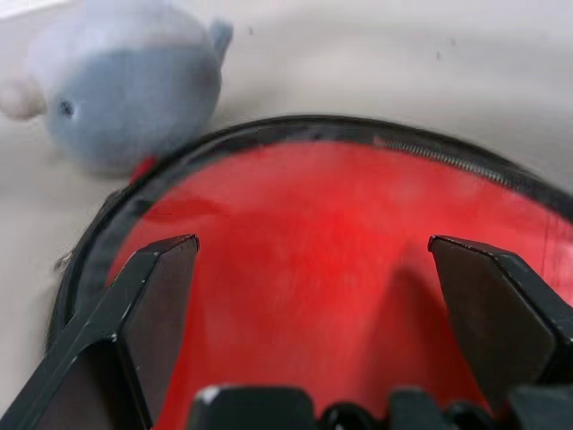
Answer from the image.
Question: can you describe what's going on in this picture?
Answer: a gripper's two dark fingers are open over a shiny red item with a rounded black edge and a zipper. a soft grey-blue plush toy sits just past it at the upper left. everything is resting on a pale, plain surface.

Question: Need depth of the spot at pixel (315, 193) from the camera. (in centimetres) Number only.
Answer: 13.6

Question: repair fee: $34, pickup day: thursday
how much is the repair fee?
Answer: it's $34

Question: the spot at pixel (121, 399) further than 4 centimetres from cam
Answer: yes

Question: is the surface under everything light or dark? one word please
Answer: light

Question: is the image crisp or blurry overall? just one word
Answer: blurry

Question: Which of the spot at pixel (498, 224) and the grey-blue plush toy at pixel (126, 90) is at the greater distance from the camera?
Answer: grey-blue plush toy at pixel (126, 90)

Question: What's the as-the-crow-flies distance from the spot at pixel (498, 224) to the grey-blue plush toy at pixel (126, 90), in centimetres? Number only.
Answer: 15.4

